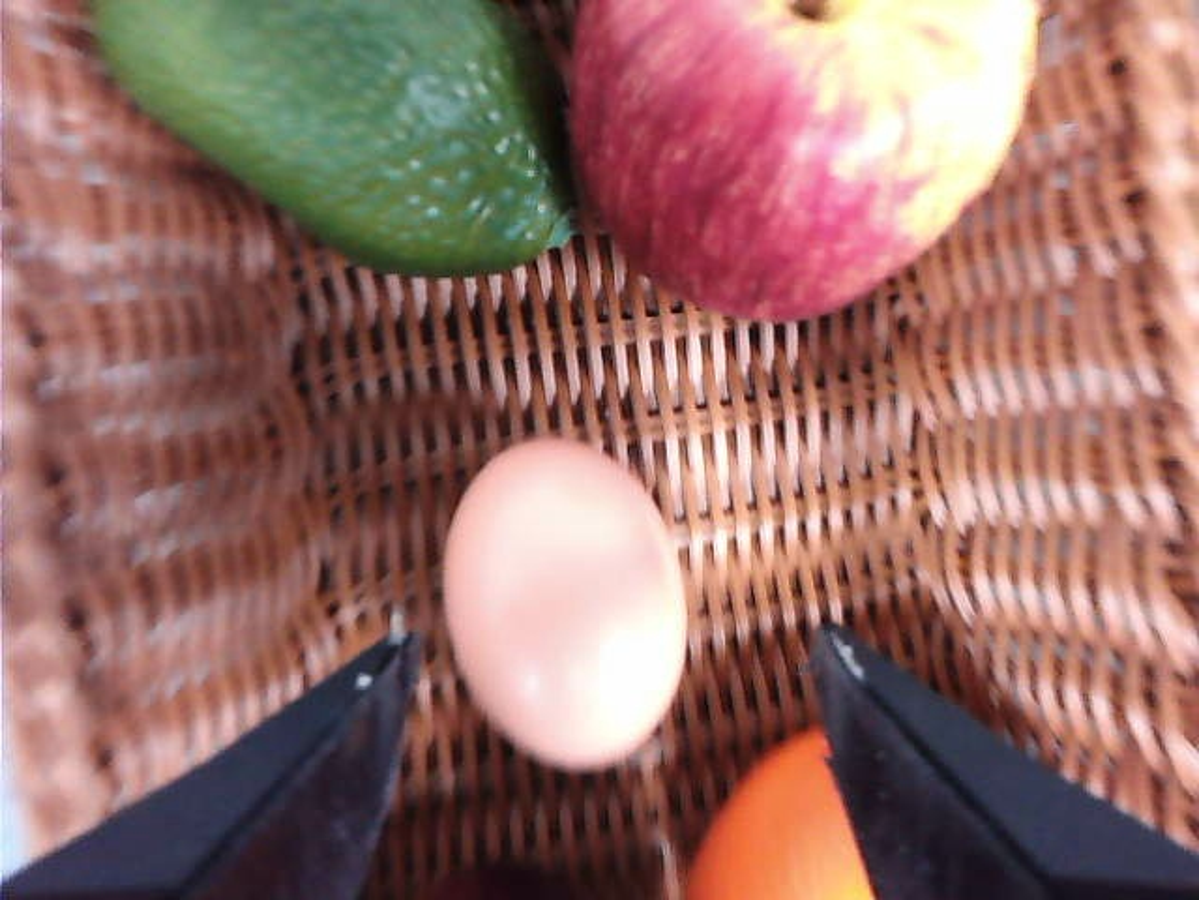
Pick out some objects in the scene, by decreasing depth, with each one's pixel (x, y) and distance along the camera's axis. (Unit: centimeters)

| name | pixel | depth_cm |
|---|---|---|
| brown wicker basket | [233, 449] | 15.8 |
| orange fruit | [784, 833] | 14.2 |
| brown egg | [564, 587] | 14.2 |
| green avocado | [409, 135] | 12.9 |
| red yellow apple | [776, 160] | 11.2 |

